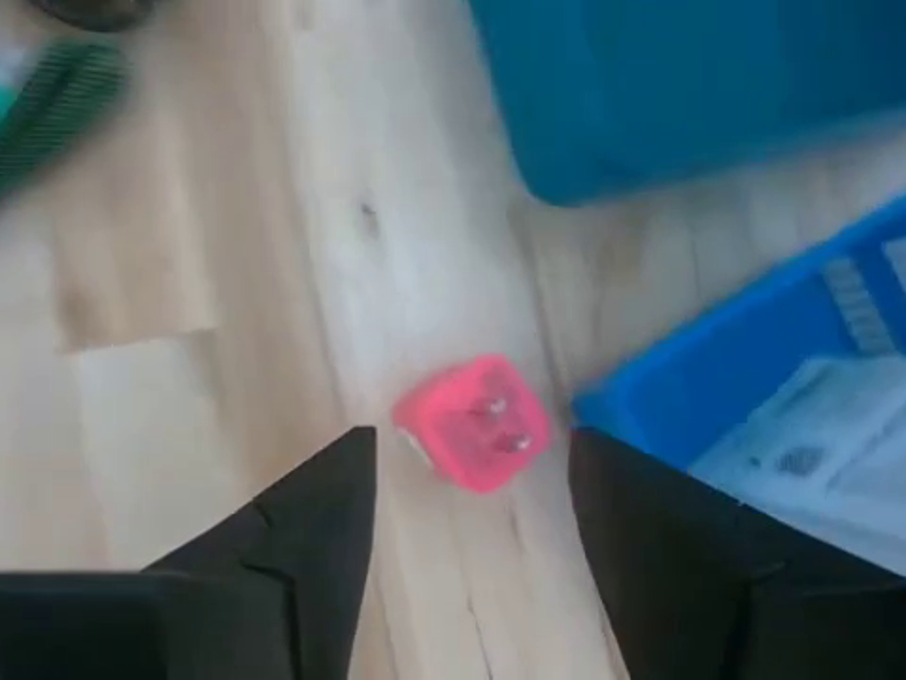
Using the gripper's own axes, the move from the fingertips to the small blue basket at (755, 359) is 125 millimetres to the right, 36 millimetres down and 132 millimetres forward.
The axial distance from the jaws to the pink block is 63 millimetres.
